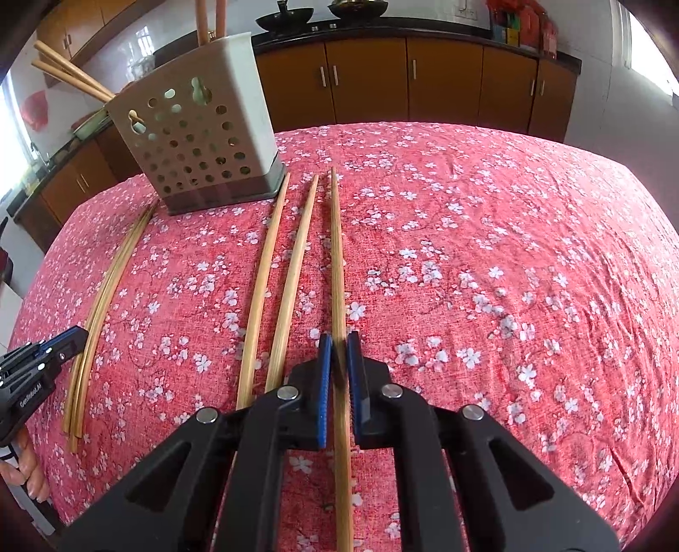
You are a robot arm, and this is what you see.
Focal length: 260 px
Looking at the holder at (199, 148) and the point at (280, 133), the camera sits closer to the holder at (199, 148).
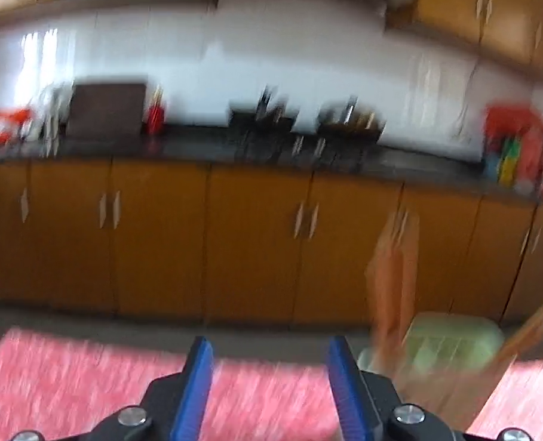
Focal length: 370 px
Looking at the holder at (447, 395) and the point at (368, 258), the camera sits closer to the holder at (447, 395).
